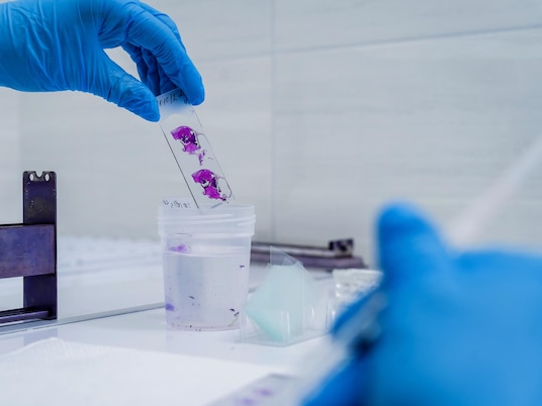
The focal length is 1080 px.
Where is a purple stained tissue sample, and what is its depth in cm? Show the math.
Location: (189, 141)
Edges: (177, 127), (202, 163)
Size in the image = √((202 - 177)² + (163 - 127)²) = 44 px
Physical size ≈ 2.3 cm
Depth = focal length · physical size / size in the image = 1080 · 2.3 / 44 = 56.5 cm
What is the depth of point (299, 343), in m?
0.515
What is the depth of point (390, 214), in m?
0.328
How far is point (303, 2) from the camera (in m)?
0.817
